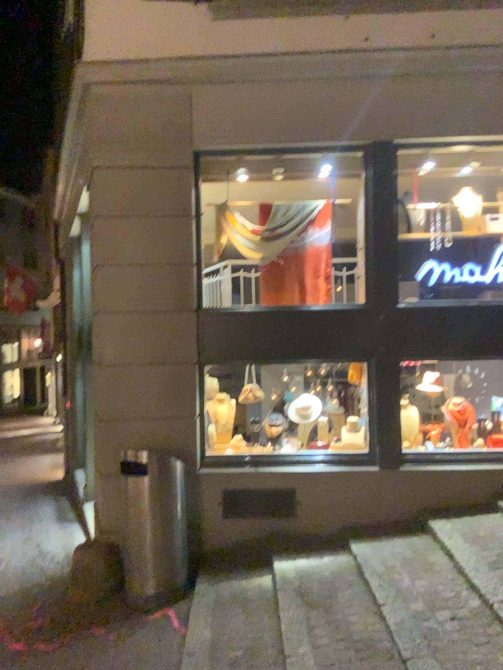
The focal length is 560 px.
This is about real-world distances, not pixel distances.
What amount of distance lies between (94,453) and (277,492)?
1.62 m

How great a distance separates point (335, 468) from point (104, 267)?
2.66 m

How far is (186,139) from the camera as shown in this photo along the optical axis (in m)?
4.83

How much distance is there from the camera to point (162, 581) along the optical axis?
431 cm

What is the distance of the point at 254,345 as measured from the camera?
4.94 meters

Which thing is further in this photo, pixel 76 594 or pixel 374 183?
pixel 374 183

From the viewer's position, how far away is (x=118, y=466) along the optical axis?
450 cm

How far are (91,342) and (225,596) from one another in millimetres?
2330

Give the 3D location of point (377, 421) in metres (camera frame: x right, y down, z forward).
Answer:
(1.11, 0.82, 4.88)

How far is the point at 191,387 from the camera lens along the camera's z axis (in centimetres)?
484

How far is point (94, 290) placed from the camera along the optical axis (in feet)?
15.8

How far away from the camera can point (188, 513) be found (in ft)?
15.9

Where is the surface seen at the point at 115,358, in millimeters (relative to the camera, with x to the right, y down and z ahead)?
(-1169, 268, 4809)

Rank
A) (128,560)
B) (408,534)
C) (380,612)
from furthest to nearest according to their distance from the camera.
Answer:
(408,534) → (128,560) → (380,612)

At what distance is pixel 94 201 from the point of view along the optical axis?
15.7 ft

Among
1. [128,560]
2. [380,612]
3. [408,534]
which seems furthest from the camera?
[408,534]

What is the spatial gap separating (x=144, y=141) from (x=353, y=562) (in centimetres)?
385

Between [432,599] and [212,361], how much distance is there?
252 centimetres

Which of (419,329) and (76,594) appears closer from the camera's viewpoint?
(76,594)

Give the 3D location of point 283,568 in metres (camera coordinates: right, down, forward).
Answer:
(0.25, 1.87, 4.32)

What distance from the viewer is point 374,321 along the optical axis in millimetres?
4914

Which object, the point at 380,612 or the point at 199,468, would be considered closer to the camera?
the point at 380,612

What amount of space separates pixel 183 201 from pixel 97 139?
909 millimetres
